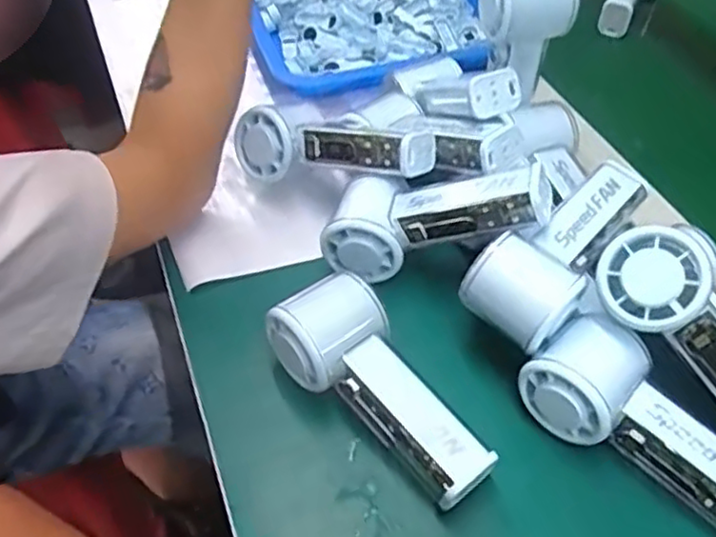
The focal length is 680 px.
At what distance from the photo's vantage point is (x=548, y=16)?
0.49 meters

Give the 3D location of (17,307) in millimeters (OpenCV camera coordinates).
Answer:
(-196, 22, 388)

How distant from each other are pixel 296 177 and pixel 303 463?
23.6 cm

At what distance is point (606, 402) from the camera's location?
1.226 feet

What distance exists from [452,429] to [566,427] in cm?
6.9

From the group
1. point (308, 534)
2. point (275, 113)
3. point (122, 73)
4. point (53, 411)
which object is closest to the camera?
point (308, 534)

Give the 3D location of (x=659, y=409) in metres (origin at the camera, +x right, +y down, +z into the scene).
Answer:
(0.167, 0.078, 0.375)

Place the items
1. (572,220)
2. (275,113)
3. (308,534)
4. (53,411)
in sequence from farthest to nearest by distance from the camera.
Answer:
(53,411)
(275,113)
(572,220)
(308,534)

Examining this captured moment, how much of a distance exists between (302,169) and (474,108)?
14.5cm

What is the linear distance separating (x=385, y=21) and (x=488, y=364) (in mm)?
388

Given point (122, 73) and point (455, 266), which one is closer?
point (455, 266)

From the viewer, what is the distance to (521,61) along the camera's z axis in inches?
20.48

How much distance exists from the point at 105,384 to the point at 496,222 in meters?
0.39

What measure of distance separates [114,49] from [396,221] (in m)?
0.55

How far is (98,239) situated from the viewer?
16.00 inches

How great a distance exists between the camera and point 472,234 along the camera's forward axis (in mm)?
442

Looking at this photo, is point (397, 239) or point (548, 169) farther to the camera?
point (548, 169)

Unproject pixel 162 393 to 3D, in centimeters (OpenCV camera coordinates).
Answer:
(-18.5, 11.8, 63.8)

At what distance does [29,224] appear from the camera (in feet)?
1.20

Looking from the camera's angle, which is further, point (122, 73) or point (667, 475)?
point (122, 73)

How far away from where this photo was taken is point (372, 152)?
0.47 m

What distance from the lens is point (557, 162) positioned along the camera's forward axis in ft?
1.69

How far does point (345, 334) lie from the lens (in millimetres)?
411
